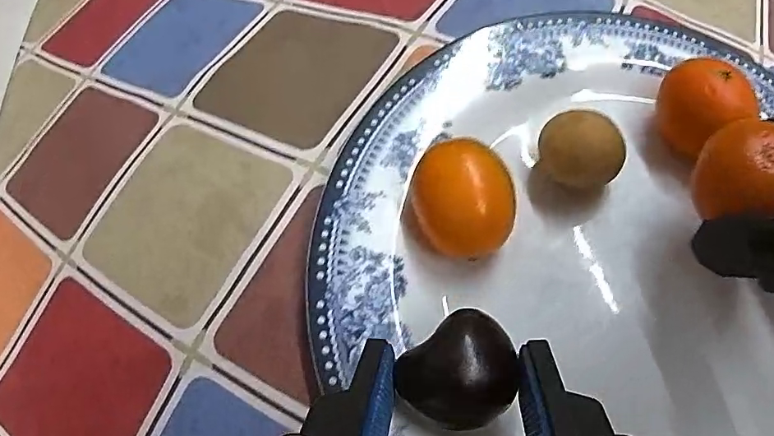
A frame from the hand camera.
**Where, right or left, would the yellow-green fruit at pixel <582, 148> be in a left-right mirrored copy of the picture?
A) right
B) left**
B

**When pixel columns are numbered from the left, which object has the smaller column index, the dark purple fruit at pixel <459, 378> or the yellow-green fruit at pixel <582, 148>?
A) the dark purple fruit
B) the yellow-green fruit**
A

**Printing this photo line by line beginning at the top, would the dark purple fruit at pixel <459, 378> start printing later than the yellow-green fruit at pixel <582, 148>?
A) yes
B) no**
A

